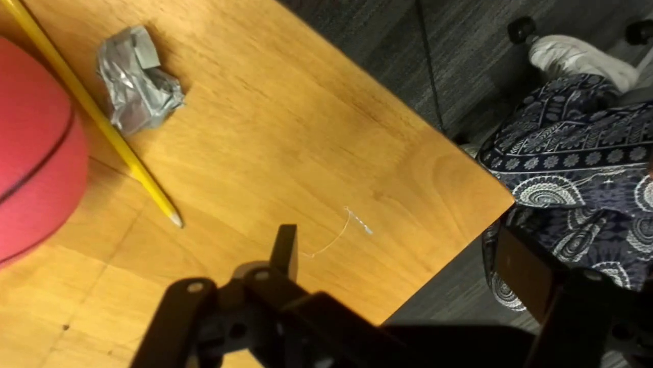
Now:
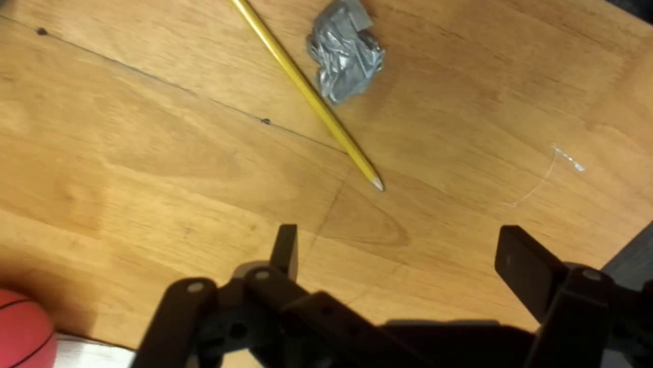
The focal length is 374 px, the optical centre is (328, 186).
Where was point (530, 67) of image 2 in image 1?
[327, 135]
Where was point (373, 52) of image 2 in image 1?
[161, 92]
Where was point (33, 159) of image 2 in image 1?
out of view
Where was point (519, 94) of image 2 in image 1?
[317, 158]
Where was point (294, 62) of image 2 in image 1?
[82, 79]
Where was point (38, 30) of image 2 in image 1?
out of view
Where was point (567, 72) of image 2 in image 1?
[359, 146]
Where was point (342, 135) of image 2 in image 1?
[134, 165]
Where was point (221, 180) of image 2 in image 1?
out of view
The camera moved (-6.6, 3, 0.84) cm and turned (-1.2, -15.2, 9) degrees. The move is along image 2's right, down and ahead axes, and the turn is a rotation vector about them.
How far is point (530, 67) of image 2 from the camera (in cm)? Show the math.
In image 1: (327, 135)
Lens distortion: small
Corrected for the turn = (327, 135) rotated by (1.2, 15.2, -9) degrees = (419, 118)
Parallax in x = 419 − 530 = -111 px
Pixels from centre = 419 − 328 = 91 px
Depth = (focal length × move right − pixels from centre × move ahead) / parallax = (374 × (-6.6) − 91 × 0.84) / (-111) = (-2468.4 − 76.44) / (-111) = -2544.84 / (-111) = 22.9 cm
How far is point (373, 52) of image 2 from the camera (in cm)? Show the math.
In image 1: (161, 92)
Lens distortion: small
Corrected for the turn = (161, 92) rotated by (1.2, 15.2, -9) degrees = (257, 109)
Parallax in x = 257 − 373 = -116 px
Pixels from centre = 257 − 328 = -71 px
Depth = (focal length × move right − pixels from centre × move ahead) / parallax = (374 × (-6.6) − (-71) × 0.84) / (-116) = (-2468.4 − (-59.64)) / (-116) = -2408.76 / (-116) = 20.8 cm
